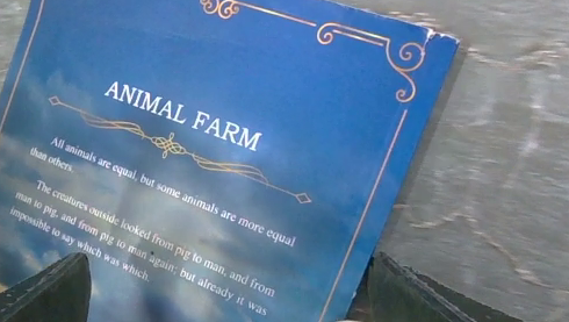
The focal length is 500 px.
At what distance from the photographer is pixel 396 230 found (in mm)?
155

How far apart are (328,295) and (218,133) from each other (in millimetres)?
62

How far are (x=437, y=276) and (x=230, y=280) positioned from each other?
0.064 meters

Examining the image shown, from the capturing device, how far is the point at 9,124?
180mm

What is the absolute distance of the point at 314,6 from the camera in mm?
164

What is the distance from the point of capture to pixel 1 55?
19.2 cm

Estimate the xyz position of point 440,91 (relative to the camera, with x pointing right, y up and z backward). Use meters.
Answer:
(0.046, 0.020, -0.158)

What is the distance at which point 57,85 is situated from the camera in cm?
17.7

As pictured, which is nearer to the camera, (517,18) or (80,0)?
(517,18)

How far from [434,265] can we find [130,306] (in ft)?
0.325

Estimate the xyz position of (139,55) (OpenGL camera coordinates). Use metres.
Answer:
(-0.050, 0.036, -0.172)

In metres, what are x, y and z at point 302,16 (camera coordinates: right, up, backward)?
(0.005, 0.045, -0.164)

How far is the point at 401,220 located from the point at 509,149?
0.036 meters

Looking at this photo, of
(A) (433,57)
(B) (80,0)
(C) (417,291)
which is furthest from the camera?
(B) (80,0)

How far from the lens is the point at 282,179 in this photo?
0.526 feet

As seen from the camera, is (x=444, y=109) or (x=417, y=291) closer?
(x=417, y=291)

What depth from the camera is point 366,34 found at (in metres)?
0.160

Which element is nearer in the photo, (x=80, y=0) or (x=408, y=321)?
(x=408, y=321)

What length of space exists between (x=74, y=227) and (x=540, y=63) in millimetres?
156

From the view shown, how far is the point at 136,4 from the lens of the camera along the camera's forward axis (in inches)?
6.87

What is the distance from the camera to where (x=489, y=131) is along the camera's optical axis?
6.05 inches

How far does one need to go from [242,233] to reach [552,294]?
91mm

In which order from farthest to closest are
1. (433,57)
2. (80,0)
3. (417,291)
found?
(80,0), (433,57), (417,291)
